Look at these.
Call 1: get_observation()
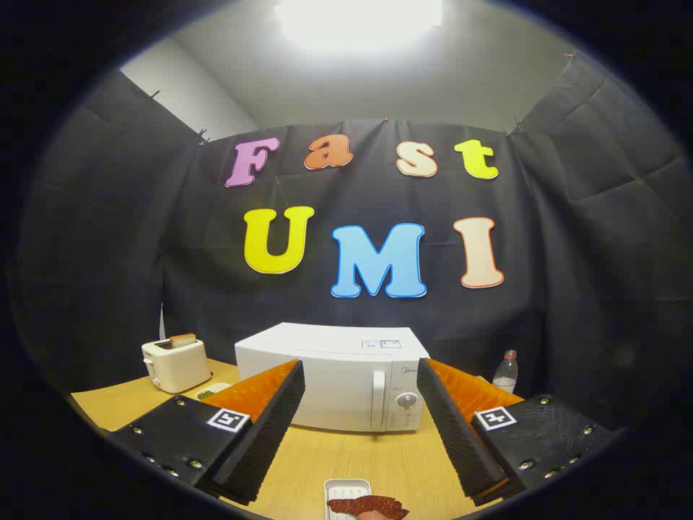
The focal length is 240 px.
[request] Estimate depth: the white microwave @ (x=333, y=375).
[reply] 380 mm
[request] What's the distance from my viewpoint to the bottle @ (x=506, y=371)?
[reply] 374 mm
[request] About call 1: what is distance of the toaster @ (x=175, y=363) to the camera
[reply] 475 mm
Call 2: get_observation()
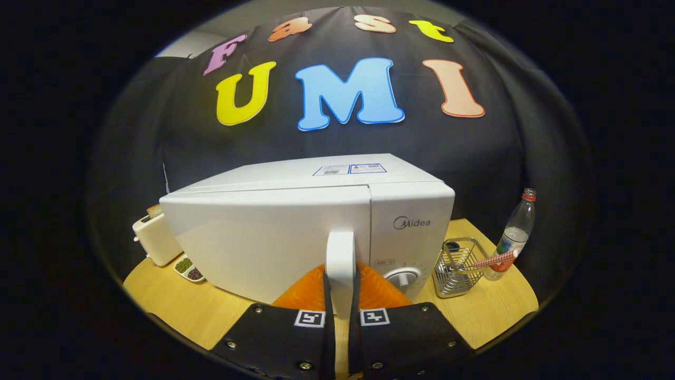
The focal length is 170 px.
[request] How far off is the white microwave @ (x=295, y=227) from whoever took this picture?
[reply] 127 mm
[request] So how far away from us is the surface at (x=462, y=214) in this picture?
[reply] 459 mm
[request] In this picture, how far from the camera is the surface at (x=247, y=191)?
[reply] 141 mm
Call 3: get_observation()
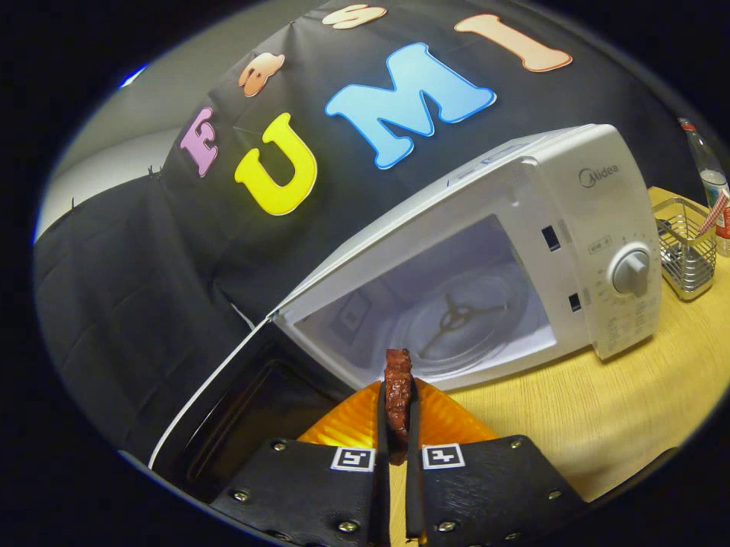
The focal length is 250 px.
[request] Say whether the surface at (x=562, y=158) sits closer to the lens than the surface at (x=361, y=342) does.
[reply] yep
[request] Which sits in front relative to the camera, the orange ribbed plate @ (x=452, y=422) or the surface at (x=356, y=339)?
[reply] the orange ribbed plate @ (x=452, y=422)
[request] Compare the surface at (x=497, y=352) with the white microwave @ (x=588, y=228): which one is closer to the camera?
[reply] the white microwave @ (x=588, y=228)
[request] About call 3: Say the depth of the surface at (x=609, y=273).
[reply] 106 mm
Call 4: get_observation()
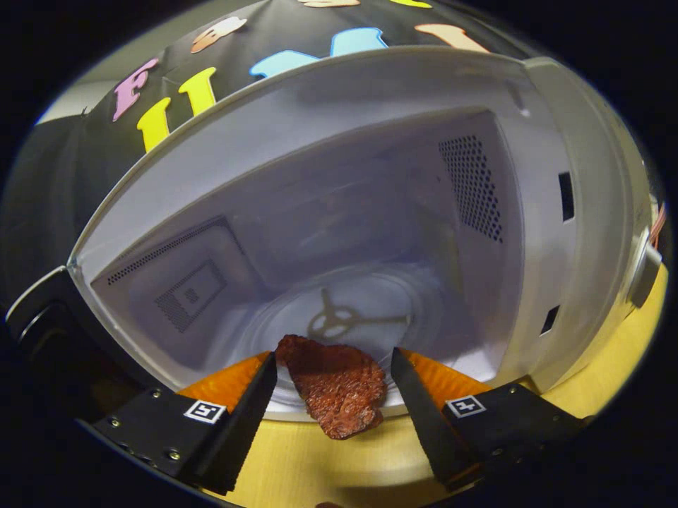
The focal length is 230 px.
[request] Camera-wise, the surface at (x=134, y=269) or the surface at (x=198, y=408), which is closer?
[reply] the surface at (x=198, y=408)
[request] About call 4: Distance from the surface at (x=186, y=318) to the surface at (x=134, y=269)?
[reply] 85 mm
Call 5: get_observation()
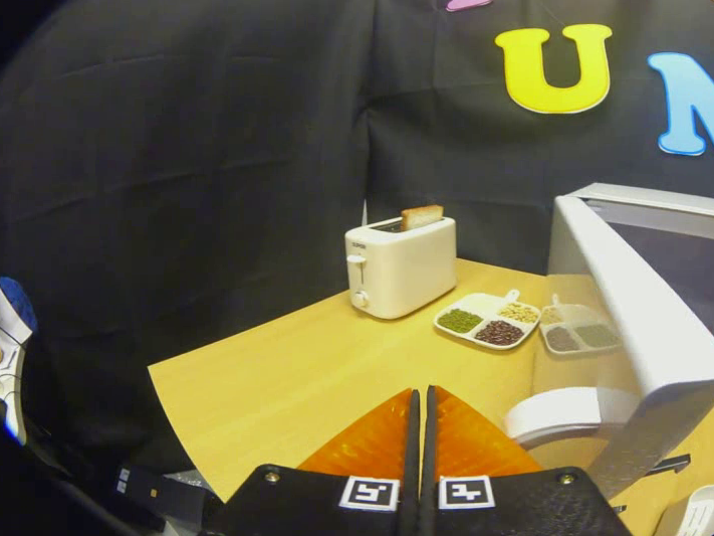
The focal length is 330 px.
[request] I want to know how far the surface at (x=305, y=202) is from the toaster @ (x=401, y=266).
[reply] 501 mm
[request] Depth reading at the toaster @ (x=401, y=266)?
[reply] 528 mm
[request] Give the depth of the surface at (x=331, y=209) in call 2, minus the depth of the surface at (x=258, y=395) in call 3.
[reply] -93 mm
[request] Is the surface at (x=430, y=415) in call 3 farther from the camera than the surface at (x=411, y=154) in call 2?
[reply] nope
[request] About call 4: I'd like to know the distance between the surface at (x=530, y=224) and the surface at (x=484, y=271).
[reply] 54 mm
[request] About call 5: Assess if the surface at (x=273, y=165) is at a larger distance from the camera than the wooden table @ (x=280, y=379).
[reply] yep
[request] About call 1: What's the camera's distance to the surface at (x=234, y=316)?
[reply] 868 mm
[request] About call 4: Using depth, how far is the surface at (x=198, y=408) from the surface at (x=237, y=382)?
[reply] 37 mm
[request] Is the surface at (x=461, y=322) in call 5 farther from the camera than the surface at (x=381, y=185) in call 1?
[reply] nope
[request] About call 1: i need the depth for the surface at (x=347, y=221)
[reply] 886 mm
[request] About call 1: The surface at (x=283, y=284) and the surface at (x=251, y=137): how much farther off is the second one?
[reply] 180 mm
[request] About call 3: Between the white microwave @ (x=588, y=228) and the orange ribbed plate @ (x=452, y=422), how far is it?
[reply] 142 mm
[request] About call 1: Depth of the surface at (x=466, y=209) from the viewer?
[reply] 806 mm
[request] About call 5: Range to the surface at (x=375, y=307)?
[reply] 549 mm
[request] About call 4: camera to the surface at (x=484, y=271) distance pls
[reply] 113 mm
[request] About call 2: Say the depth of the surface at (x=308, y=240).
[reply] 131 mm
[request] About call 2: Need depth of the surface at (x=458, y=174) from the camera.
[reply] 431 mm
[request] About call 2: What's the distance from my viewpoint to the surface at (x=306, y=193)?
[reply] 126 mm
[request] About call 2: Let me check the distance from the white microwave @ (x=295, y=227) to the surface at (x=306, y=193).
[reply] 31 mm
